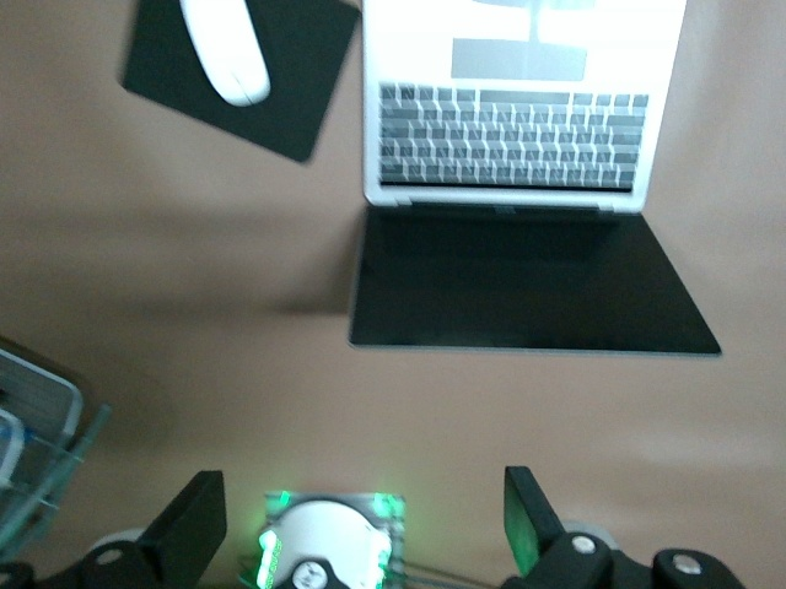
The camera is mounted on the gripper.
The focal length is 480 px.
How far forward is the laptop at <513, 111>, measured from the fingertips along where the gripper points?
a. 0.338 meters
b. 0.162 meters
a
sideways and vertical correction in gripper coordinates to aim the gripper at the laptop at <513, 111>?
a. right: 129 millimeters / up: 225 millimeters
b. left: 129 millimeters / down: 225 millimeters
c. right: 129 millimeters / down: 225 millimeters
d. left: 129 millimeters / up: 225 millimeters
a
